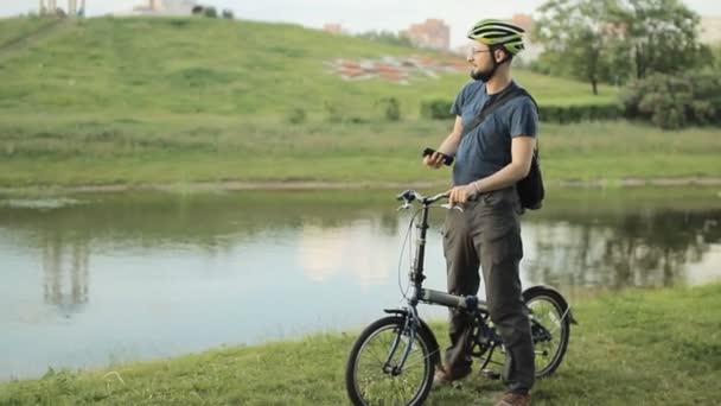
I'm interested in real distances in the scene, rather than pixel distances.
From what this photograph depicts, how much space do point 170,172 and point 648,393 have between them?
63.0ft

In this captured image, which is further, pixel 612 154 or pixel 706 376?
pixel 612 154

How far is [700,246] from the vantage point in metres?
16.0

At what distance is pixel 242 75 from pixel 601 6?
51.1 ft

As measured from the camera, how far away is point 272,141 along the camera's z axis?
27234 mm

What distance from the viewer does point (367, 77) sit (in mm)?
44281

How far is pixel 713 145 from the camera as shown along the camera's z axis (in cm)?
3072

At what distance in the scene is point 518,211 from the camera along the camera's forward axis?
215 inches

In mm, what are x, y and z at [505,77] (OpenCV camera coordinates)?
(802, -690, 5328)

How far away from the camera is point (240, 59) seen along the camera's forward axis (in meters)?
45.1

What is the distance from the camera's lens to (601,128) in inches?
1232

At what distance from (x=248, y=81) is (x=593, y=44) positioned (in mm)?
14757

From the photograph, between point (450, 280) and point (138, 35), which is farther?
point (138, 35)

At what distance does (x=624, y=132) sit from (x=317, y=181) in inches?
467

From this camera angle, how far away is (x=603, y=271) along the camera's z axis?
1341 cm

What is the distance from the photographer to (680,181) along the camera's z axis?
26.8 meters

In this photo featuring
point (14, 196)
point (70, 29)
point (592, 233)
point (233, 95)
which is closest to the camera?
point (592, 233)

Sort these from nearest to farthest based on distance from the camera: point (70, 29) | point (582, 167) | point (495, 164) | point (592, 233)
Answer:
point (495, 164) < point (592, 233) < point (582, 167) < point (70, 29)

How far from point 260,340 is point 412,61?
43444 mm

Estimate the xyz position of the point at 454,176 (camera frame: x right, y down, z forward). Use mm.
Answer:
(534, -151, 5473)

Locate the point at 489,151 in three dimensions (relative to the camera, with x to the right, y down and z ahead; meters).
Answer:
(0.71, -0.28, 5.33)

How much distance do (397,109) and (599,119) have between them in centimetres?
717
